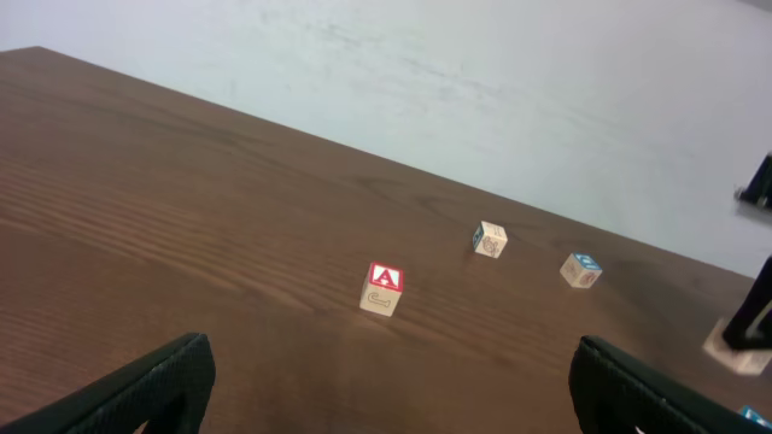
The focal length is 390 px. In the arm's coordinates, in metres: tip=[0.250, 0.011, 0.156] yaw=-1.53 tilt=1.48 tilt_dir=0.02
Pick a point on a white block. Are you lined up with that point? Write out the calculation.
White block: pixel (489, 240)
Spot straight below the gripper: below the image
Gap right in the image ≈ 0.166 m
Gap up in the image ≈ 0.314 m
Image right, in the arm's axes = (cos(yaw), sin(yaw)) = (cos(-1.53), sin(-1.53)) = (0.041, -0.999)
Image up, in the arm's axes = (-sin(yaw), cos(yaw)) = (0.999, 0.041)
Move = gap right · image right + gap up · image up = 0.166 · (0.041, -0.999) + 0.314 · (0.999, 0.041) = (0.320, -0.153) m
Target = tip + move = (0.250, 0.011) + (0.320, -0.153) = (0.570, -0.142) m
Distance to move = √(0.320² + (-0.153)²) = 0.355 m
Lined up (within 0.02 m)? 0.355 ≥ 0.02, so no
